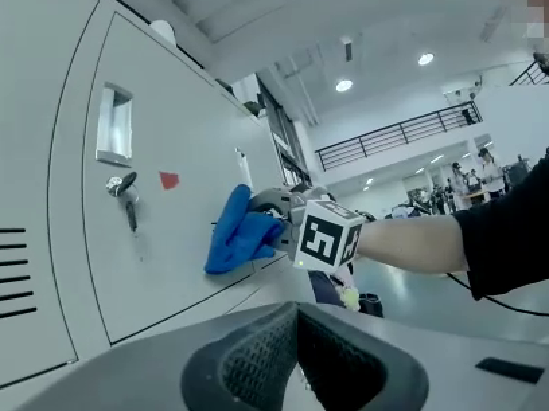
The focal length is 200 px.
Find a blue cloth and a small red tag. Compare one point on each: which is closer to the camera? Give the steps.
Blue cloth: pixel (242, 238), depth ≈ 27.3 cm
Small red tag: pixel (170, 180), depth ≈ 23.8 cm
Depths: 23.8 < 27.3
Answer: small red tag
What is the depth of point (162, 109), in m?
0.25
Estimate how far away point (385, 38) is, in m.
3.47
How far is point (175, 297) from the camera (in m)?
0.20
